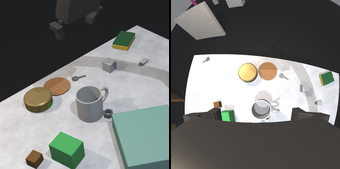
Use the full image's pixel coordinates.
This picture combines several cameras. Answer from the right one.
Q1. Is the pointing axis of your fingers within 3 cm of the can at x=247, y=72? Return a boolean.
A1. False

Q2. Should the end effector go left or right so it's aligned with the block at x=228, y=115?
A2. My answer: left.

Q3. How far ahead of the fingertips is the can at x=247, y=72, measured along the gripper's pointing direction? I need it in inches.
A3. Estimated 10.2 in.

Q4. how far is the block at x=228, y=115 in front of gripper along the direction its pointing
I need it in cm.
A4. Looks like 20.6 cm.

